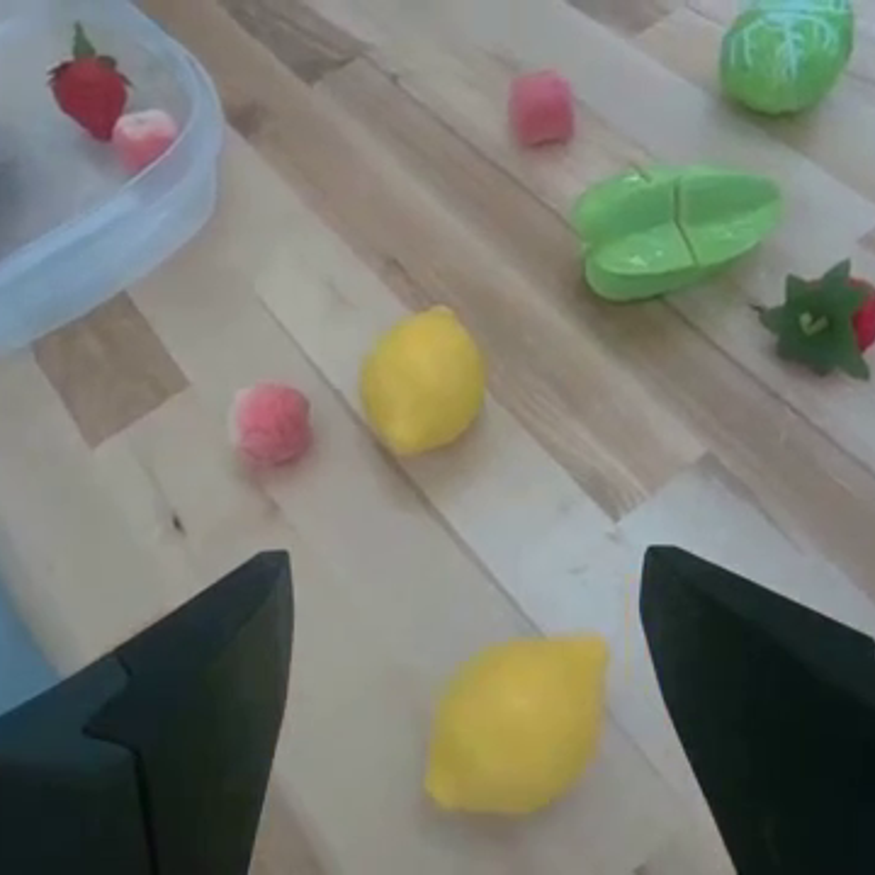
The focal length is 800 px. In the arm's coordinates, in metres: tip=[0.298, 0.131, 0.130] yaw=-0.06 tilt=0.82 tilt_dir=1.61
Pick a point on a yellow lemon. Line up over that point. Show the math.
Yellow lemon: pixel (518, 725)
Spot straight below the gripper: (481, 701)
Gap right in the image ≈ 0.009 m
Gap up in the image ≈ -0.006 m
Image right, in the arm's axes = (cos(yaw), sin(yaw)) = (cos(-0.06), sin(-0.06)) = (0.998, -0.060)
Image up, in the arm's axes = (-sin(yaw), cos(yaw)) = (0.060, 0.998)
Move = gap right × image right + gap up × image up = 0.009 × (0.998, -0.060) + (-0.006) × (0.060, 0.998) = (0.009, -0.007) m
Target = tip + move = (0.298, 0.131) + (0.009, -0.007) = (0.307, 0.124) m
Length of the move = √(0.009² + (-0.007)²) = 0.011 m
Already lined up (within 0.02 m)? 0.011 < 0.02, so yes
